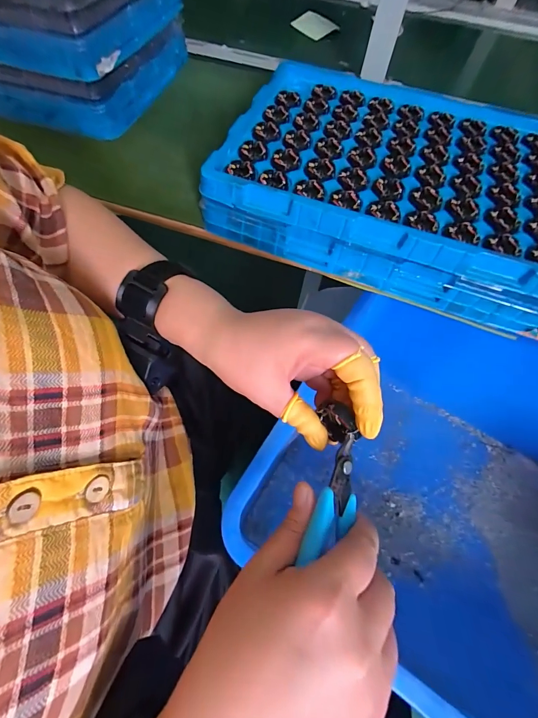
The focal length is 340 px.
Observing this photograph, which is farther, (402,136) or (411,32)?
(411,32)

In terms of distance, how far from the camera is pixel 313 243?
34.8 cm

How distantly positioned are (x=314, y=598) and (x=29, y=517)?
0.129 metres

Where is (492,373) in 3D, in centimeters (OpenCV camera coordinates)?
(49.2, 2.1, 78.4)

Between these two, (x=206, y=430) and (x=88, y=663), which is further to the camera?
(x=206, y=430)

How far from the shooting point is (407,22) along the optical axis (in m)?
0.817

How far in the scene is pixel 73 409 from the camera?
0.177m

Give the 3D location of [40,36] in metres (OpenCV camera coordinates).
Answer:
(-0.267, -0.377, 0.353)

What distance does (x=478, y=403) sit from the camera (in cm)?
80.3

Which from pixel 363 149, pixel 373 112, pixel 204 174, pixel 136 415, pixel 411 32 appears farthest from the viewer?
pixel 411 32

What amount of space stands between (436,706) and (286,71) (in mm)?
680

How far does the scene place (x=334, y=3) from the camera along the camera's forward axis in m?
0.780

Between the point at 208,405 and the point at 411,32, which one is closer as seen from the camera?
the point at 208,405

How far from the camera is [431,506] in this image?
70.4 cm

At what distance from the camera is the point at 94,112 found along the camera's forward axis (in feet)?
1.360

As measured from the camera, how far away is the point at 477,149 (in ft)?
1.260

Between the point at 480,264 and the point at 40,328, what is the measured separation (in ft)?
1.114

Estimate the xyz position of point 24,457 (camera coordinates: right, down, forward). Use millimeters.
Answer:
(-108, 42, 155)

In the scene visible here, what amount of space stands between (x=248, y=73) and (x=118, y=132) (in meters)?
0.271

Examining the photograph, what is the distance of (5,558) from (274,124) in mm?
446

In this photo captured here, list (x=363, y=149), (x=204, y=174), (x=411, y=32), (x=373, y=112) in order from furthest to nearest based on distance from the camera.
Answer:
(x=411, y=32), (x=373, y=112), (x=363, y=149), (x=204, y=174)

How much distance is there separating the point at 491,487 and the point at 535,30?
3.495ft

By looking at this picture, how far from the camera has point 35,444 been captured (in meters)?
0.160
